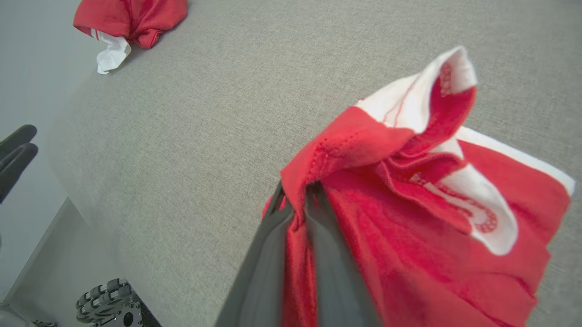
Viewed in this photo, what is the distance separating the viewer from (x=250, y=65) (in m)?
0.260

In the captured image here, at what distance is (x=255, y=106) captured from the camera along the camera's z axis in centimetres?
23.1

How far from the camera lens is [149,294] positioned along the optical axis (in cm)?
19.7

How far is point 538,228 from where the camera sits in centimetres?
12.0

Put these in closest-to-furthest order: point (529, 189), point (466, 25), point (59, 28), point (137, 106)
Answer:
point (529, 189), point (466, 25), point (137, 106), point (59, 28)

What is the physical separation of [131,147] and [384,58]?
31.2 centimetres

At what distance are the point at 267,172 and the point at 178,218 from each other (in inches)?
3.94

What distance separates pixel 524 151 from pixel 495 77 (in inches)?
2.64

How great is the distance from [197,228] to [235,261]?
5.1 cm

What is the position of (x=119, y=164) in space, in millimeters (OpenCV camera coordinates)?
(-218, 2, 281)

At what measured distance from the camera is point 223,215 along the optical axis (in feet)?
0.636

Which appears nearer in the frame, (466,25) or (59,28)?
(466,25)

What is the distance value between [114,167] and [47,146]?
209mm

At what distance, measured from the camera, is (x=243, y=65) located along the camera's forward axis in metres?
0.264

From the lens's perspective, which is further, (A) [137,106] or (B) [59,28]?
(B) [59,28]

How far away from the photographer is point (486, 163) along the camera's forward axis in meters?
0.148

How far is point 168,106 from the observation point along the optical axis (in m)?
0.282

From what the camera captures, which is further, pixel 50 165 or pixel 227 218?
pixel 50 165

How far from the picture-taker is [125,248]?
0.228 meters

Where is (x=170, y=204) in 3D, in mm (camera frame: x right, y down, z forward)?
(-119, 42, 223)

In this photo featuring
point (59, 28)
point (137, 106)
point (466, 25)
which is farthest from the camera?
point (59, 28)

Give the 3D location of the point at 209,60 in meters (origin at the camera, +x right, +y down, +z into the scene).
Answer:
(-0.104, -0.132, 0.288)

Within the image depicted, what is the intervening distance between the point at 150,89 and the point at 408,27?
0.330 m
